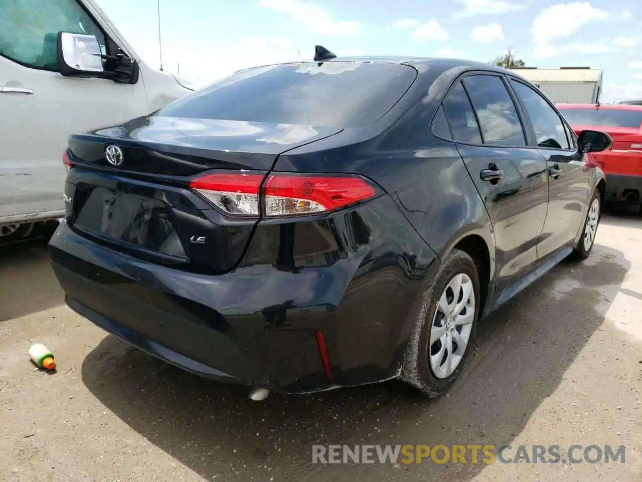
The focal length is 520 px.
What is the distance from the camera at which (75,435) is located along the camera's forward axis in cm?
217

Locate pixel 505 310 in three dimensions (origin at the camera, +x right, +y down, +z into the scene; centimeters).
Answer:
(130, 49, 364)

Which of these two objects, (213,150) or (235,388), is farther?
(235,388)

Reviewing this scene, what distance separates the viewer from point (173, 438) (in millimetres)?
2172

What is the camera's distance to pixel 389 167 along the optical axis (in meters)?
1.99

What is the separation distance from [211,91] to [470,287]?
1692 mm

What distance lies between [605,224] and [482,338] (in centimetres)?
444

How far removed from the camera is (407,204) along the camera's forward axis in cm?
202

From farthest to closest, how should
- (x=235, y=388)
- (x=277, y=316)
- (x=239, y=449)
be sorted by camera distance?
(x=235, y=388)
(x=239, y=449)
(x=277, y=316)

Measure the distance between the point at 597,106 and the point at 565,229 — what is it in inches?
182

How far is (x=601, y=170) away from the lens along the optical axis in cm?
466

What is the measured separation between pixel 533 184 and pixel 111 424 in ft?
8.48

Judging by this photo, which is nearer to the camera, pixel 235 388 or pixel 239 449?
pixel 239 449

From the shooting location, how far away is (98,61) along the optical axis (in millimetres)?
3758

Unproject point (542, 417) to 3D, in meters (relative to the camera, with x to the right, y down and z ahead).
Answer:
(1.04, 0.83, 2.44)

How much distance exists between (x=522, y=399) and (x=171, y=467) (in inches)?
66.1

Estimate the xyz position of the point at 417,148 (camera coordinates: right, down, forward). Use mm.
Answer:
(401, -387, 2160)

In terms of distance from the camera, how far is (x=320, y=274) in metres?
1.77

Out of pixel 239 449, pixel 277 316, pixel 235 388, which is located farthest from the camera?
pixel 235 388

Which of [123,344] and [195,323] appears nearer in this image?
[195,323]

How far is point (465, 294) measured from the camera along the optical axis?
100 inches

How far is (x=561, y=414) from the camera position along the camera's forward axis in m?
2.47

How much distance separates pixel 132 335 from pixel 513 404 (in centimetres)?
181
